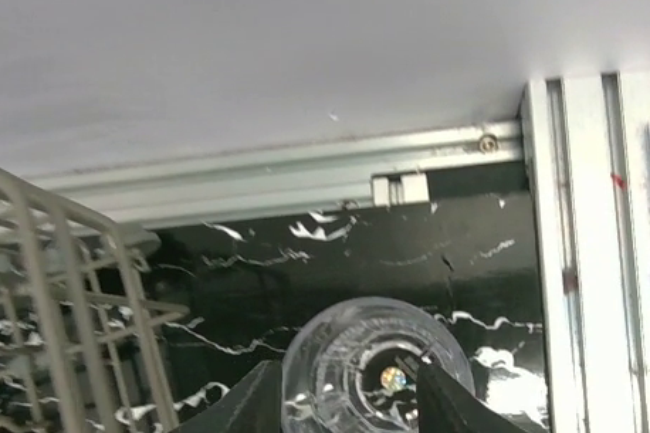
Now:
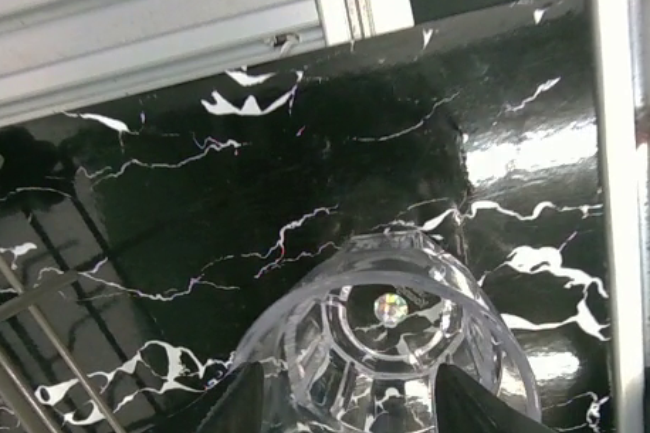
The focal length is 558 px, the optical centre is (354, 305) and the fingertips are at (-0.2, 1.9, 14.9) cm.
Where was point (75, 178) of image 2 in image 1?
[198, 263]
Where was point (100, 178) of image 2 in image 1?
[214, 265]
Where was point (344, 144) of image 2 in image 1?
[374, 264]
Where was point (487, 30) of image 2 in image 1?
[471, 208]
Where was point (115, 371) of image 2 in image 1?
[182, 403]
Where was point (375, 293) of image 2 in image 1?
[383, 365]
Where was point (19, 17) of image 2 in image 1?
[188, 176]
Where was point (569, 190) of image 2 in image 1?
[520, 313]
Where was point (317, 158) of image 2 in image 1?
[355, 270]
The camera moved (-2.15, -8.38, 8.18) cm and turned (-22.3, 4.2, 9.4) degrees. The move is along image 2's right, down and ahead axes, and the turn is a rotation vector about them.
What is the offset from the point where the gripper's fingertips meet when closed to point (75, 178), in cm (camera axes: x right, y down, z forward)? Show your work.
In image 1: (198, 263)
Lens distortion: small
Without the rotation = (198, 263) rotated by (22.3, -4.2, -9.4) degrees = (108, 57)
Parallax in y = 57 - 178 = -121 px
Pixels from centre = 57 - 305 = -248 px
Depth = (focal length × move down - pixels from centre × move ahead) / parallax = (558 × (-8.38) - (-248) × 8.18) / (-121) = (-4676.04 - (-2028.64)) / (-121) = -2647.4 / (-121) = 21.9 cm
Right of the camera ≈ -11.1 cm
Down from the camera ≈ -5.1 cm
Offset = (right, down, depth) - fingertips = (-11.1, -5.1, 21.9) - (-0.2, 1.9, 14.9) = (-10.9, -7.0, 7.0) cm
Is that point where the fingertips would close? no
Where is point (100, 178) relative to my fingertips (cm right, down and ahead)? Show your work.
In image 1: (214, 265)
Lens distortion: small
Without the rotation = (214, 265) rotated by (22.3, -4.2, -9.4) degrees = (127, 57)
Parallax in y = 57 - 178 = -121 px
Pixels from centre = 57 - 305 = -248 px
Depth = (focal length × move down - pixels from centre × move ahead) / parallax = (558 × (-8.38) - (-248) × 8.18) / (-121) = (-4676.04 - (-2028.64)) / (-121) = -2647.4 / (-121) = 21.9 cm
Right of the camera ≈ -10.1 cm
Down from the camera ≈ -5.1 cm
Offset = (right, down, depth) - fingertips = (-10.1, -5.1, 21.9) - (-0.2, 1.9, 14.9) = (-9.9, -7.0, 7.0) cm
Is that point where the fingertips would close? no
